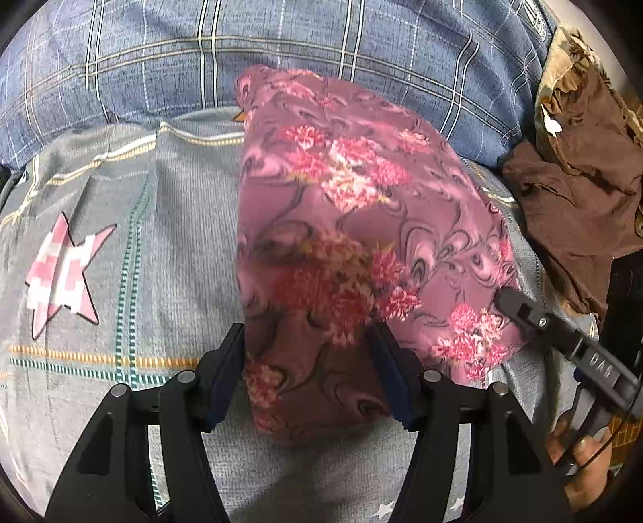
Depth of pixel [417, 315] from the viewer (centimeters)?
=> Its depth is about 12.8 cm.
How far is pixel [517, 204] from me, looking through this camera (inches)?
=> It's about 10.6 in away.
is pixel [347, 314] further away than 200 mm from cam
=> No
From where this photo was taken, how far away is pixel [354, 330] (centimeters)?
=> Looks like 11.5 cm.
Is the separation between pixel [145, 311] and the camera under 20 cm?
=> Yes
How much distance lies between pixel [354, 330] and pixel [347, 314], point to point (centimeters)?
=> I'd say 0.9 cm.
